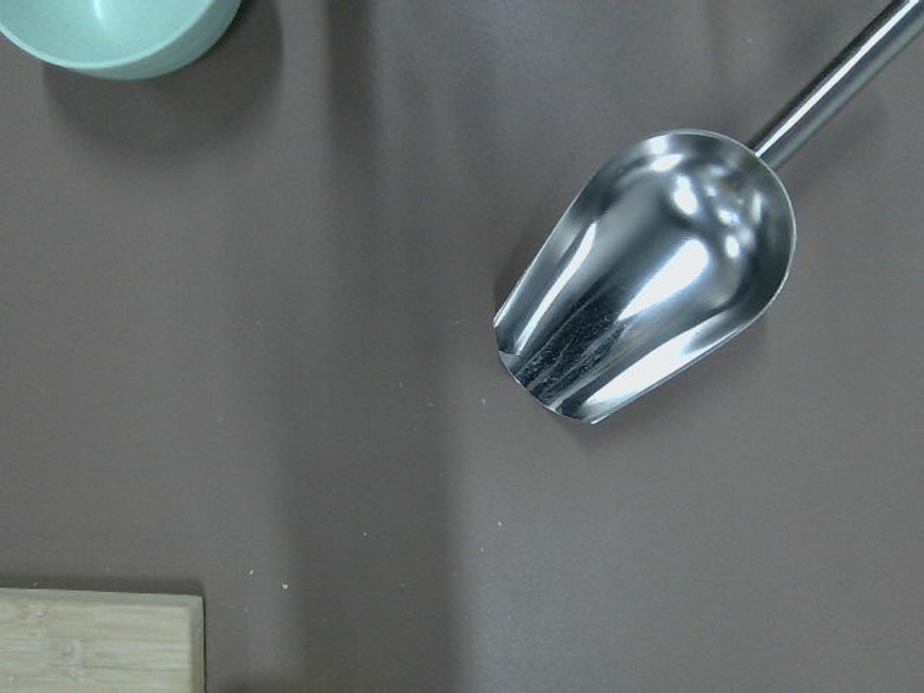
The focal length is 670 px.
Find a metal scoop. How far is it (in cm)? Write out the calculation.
Pixel: (669, 253)
Opposite edges: (679, 130), (782, 285)
Span in the image = √((782 − 679)² + (285 − 130)²) = 186 px
True span ≈ 8.3 cm
Depth = focal length × true span ÷ span in the image = 670 × 8.3 ÷ 186 = 29.9 cm
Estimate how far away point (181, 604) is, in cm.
34.4
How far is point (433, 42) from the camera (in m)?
0.347
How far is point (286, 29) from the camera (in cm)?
35.4
